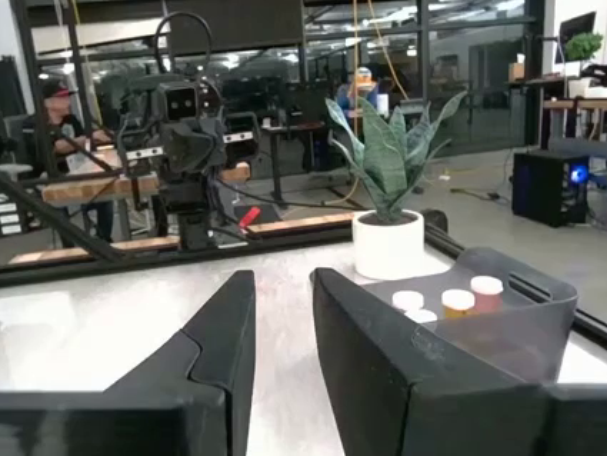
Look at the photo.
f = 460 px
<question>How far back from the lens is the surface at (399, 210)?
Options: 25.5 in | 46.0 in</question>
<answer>25.5 in</answer>
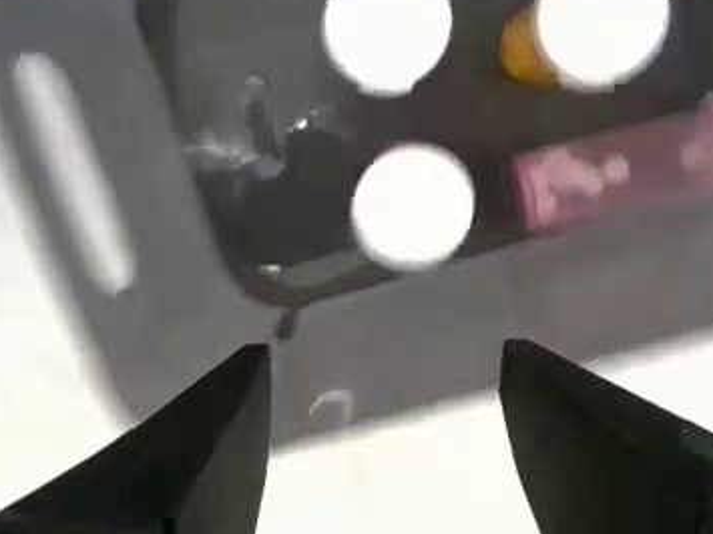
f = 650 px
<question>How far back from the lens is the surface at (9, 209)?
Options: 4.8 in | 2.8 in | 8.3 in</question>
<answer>8.3 in</answer>
